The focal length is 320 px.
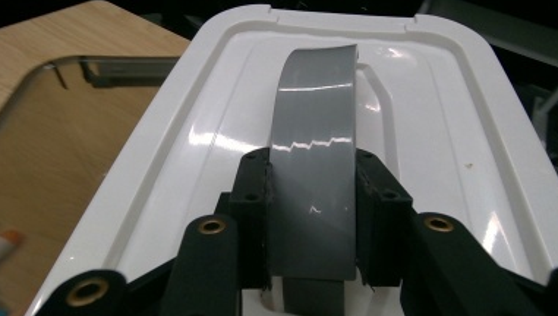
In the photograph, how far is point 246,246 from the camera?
0.073 m

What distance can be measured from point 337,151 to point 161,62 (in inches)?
9.63

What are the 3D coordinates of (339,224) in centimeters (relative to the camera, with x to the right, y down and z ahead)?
(1.6, 1.8, 8.6)

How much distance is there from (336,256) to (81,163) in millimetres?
312

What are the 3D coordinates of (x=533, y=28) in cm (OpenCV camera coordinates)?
(130.1, -66.2, 159.1)

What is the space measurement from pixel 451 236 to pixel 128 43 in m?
0.577

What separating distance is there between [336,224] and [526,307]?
45 millimetres

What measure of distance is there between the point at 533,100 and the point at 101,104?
1999 millimetres

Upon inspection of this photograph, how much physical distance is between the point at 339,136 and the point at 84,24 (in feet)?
2.023

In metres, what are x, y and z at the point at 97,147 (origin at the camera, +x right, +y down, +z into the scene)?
(-0.186, -0.011, 0.325)

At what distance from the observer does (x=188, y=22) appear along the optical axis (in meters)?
1.626

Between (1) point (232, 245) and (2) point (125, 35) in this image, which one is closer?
(1) point (232, 245)

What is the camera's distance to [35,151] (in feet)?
0.826

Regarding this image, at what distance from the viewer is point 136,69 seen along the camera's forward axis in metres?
0.285

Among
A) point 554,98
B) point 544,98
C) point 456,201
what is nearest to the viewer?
point 456,201

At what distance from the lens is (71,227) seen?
305 millimetres

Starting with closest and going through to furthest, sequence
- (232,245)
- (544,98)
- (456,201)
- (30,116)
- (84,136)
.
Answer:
1. (232,245)
2. (456,201)
3. (30,116)
4. (84,136)
5. (544,98)

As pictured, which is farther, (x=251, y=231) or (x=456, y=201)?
(x=456, y=201)

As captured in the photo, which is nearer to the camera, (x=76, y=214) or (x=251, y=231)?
(x=251, y=231)

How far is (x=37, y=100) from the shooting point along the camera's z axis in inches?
9.65

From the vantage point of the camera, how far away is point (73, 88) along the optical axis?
0.279 meters

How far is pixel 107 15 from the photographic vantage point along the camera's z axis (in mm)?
573

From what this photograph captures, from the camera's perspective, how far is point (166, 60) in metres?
0.288
